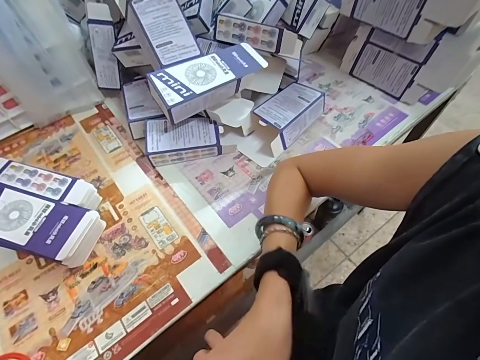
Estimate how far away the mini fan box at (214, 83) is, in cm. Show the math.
Endpoints: (156, 102), (258, 53)
Actual size: about 19.6 cm
Size in the image = sqrt((258 - 156)^2 + (102 - 53)^2) = 113 px
Focal length: about 270 px
Depth = focal length * actual size / size in the image = 270 * 19.6 / 113 = 46.8 cm
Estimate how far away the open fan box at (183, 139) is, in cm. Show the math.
Endpoints: (145, 144), (219, 134)
Actual size: about 14.0 cm
Size in the image = sqrt((219 - 145)^2 + (144 - 134)^2) = 75 px
Depth = focal length * actual size / size in the image = 270 * 14.0 / 75 = 50.4 cm
